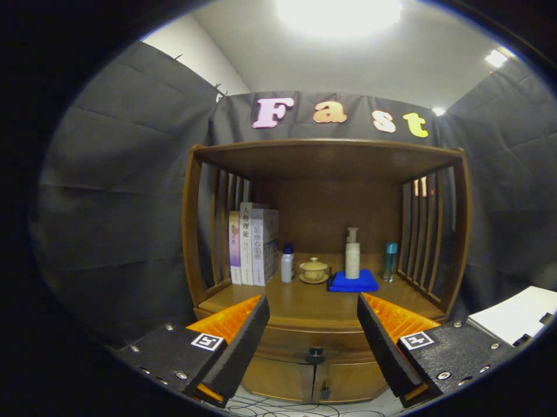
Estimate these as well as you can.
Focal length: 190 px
1. Is the point at column 199, row 303 or the teacup near column 314, row 270 the nearer one?
In the depth comparison of the point at column 199, row 303 and the teacup near column 314, row 270, the closer one is the point at column 199, row 303.
2. How distant is the teacup near column 314, row 270 from the point at column 355, row 88?
A straight line from the point at column 355, row 88 to the teacup near column 314, row 270 would be 121.3 inches long.
3. Could you figure out which of the point at column 214, row 93 and the point at column 379, row 264 is farther away?
Seen from the camera, of the point at column 214, row 93 and the point at column 379, row 264 the further one is the point at column 214, row 93.
4. Who's farther from the camera here, the point at column 355, row 88 or the point at column 276, row 99?
Comparing how far the point at column 355, row 88 and the point at column 276, row 99 are from the camera, the farther is the point at column 355, row 88.
